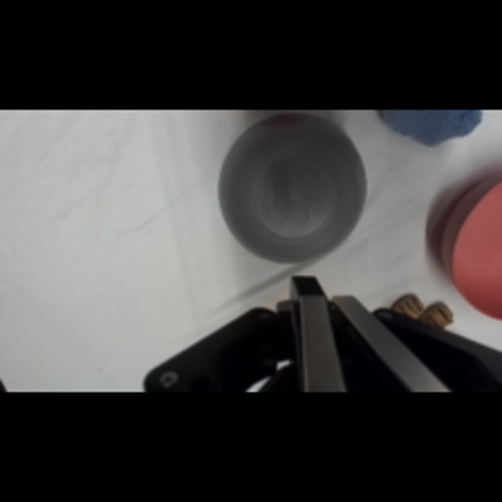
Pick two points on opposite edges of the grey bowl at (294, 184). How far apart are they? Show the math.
Real span ≈ 15.5 cm
Edge pixels: (220, 188), (366, 188)
Span in the image = 366 - 220 = 146 px
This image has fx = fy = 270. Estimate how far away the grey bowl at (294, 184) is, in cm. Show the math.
Depth = focal length * real span / span in the image = 270 * 15.5 / 146 = 28.7 cm
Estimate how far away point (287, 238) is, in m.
0.29
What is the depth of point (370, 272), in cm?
35.7
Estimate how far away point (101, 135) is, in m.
0.32
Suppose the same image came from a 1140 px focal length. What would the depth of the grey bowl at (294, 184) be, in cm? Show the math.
Depth = focal length * real span / span in the image = 1140 * 15.5 / 146 = 121.0 cm
